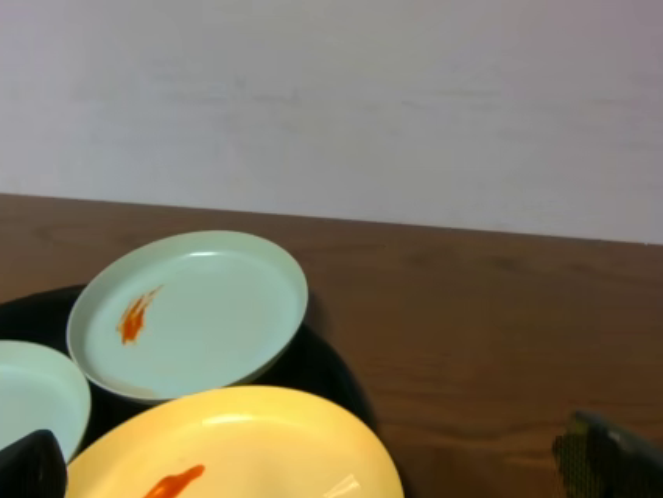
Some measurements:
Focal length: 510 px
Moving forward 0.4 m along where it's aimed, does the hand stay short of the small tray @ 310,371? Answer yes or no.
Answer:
No
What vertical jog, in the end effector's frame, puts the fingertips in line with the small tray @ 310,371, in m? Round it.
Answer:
down: 0.14
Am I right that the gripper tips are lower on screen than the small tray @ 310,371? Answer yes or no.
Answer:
Yes
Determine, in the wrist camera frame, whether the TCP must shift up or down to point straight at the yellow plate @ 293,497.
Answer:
down
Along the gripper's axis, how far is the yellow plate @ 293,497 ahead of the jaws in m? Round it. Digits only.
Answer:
0.12
